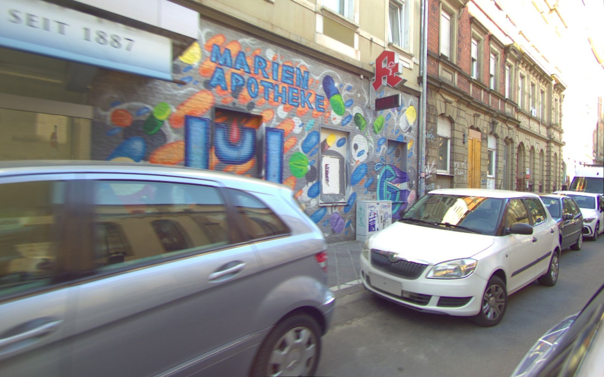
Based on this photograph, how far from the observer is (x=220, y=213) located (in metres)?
2.61

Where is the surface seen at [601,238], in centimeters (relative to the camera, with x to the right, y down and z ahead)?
(950, 161, 978)

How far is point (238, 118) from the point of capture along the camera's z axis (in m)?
5.96

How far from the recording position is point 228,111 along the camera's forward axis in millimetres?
5817

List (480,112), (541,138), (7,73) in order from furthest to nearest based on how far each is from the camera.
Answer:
(541,138)
(480,112)
(7,73)

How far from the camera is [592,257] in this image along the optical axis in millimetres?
7089

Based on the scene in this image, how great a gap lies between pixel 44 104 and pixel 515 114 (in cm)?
1872

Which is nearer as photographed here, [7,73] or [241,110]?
[7,73]

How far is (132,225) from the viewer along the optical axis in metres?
2.81

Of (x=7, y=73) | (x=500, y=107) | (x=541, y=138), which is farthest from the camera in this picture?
(x=541, y=138)

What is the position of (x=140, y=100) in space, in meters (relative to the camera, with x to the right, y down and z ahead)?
(-2.38, -1.23, 4.74)

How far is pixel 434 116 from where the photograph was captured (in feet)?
33.8

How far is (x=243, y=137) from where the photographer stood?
604cm

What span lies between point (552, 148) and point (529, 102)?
4.99m

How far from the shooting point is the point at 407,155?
9471 mm

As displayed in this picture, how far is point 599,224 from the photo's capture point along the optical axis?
9630 millimetres

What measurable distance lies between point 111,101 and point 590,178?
1983 centimetres

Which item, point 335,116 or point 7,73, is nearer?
point 7,73

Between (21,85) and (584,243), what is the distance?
12.2 metres

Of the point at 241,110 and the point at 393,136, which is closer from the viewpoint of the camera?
the point at 241,110

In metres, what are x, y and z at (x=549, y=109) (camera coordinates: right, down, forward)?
(16.25, -4.70, 20.18)

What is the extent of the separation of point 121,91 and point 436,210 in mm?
5387

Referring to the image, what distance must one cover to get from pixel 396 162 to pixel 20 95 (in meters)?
8.47
